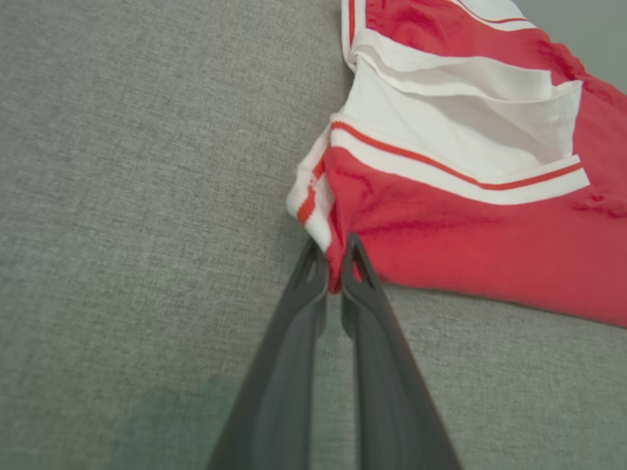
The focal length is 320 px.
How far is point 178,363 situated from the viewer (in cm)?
9.6

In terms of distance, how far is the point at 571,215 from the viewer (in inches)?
6.81

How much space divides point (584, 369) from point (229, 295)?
0.166 metres

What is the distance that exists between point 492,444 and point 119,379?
0.133 meters

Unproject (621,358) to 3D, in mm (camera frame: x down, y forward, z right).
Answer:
(64, 153, 158)

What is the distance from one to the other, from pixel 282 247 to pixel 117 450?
75 mm

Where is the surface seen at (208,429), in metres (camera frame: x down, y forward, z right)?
(0.057, 0.094, -0.031)

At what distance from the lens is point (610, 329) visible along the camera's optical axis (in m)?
0.157

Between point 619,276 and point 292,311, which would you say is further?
point 619,276

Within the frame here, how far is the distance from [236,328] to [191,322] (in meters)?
0.014

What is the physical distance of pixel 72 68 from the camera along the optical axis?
114 mm

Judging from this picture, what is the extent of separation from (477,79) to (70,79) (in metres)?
0.180

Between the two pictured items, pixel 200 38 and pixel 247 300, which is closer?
pixel 247 300

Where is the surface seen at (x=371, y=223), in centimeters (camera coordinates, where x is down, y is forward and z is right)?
(-0.5, 12.2, 2.3)

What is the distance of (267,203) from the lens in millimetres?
120

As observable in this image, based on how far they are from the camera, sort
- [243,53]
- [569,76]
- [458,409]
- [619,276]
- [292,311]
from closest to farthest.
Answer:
1. [292,311]
2. [458,409]
3. [243,53]
4. [619,276]
5. [569,76]

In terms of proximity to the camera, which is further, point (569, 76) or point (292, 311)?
point (569, 76)

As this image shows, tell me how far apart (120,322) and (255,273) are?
42 millimetres

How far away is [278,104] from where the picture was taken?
136 mm

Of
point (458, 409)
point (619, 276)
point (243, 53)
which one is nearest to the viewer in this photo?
point (458, 409)

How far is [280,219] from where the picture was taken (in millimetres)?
119

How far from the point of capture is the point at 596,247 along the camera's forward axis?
171 millimetres

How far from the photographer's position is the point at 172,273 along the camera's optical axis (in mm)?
103
